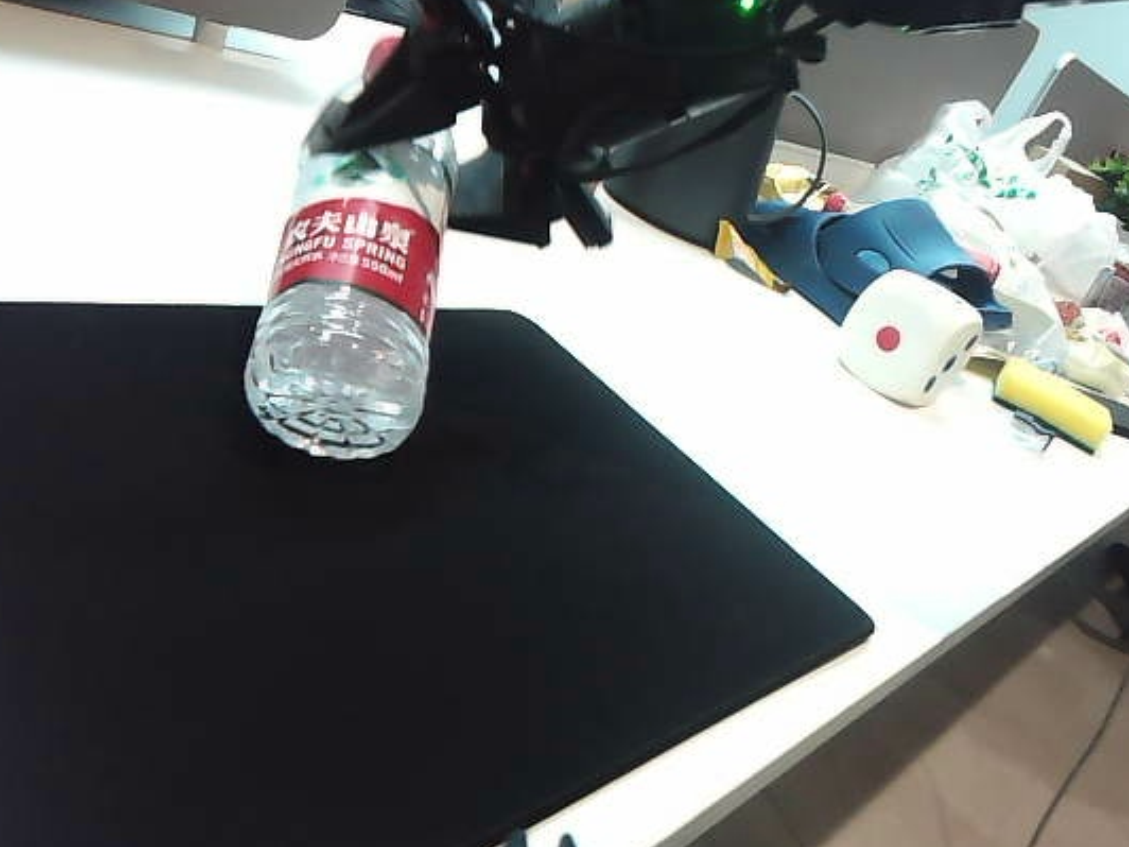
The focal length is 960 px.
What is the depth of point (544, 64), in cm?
37.5
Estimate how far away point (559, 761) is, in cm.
30.0
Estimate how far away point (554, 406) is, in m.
0.498
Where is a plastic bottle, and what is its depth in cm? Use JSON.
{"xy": [338, 368], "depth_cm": 34.3}
